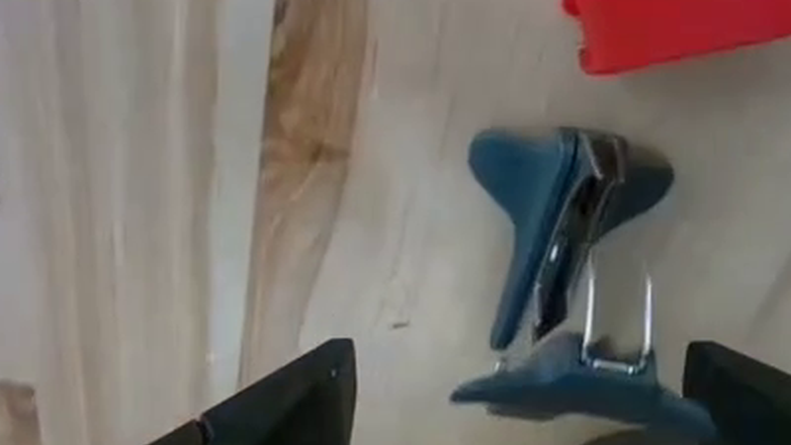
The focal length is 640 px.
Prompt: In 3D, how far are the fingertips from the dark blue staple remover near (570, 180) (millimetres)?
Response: 36 mm.

